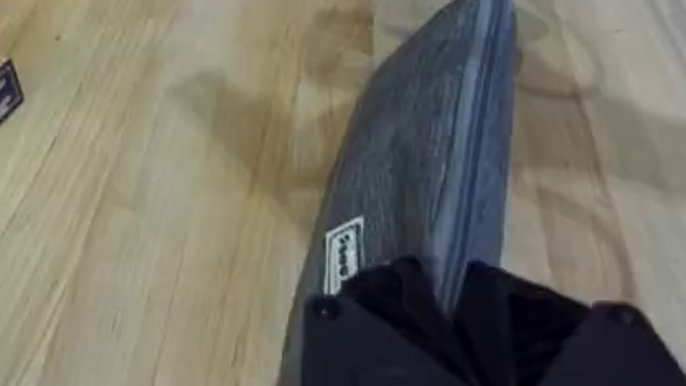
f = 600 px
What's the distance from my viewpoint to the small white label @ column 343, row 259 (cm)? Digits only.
23.0
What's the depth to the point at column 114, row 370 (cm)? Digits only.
23.6
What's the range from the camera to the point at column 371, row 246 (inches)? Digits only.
8.7
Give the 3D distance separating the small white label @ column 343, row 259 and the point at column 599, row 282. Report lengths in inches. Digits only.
6.0
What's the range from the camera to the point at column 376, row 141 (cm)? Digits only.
24.1
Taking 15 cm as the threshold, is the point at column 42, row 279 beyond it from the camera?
yep
